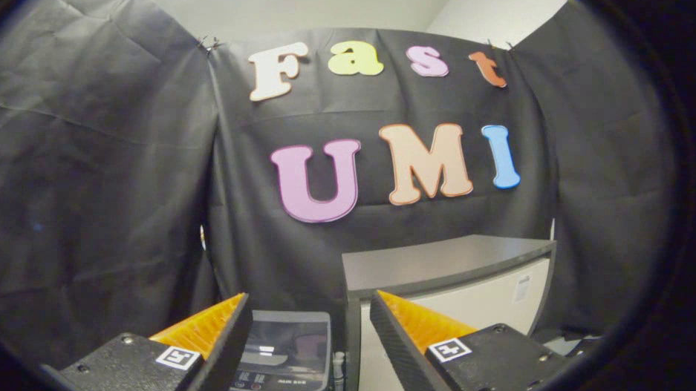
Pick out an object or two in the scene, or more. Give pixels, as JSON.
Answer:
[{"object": "black cloth wall", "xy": [76, 163]}, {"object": "washing machine", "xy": [284, 356]}]

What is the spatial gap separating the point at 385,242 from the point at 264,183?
0.38 metres

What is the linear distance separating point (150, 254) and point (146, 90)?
0.54 metres

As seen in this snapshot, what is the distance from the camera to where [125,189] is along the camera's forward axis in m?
0.40

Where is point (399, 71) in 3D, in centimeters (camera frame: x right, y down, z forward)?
(21.0, -52.1, 78.0)

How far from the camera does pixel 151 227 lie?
0.47m

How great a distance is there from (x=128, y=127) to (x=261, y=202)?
44.9 centimetres

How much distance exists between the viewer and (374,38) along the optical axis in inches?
31.76

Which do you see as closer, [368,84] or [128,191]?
[128,191]

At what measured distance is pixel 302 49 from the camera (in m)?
0.75

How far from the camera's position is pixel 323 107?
70.7cm

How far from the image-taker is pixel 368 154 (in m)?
0.69

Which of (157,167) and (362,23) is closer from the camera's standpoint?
(157,167)

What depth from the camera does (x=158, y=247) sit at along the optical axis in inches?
18.85

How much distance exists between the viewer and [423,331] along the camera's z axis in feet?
0.31

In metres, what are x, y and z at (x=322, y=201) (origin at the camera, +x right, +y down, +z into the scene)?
(-0.068, 0.018, 0.655)

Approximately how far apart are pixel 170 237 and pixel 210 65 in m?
0.76

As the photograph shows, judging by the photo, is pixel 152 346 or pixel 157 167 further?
pixel 157 167
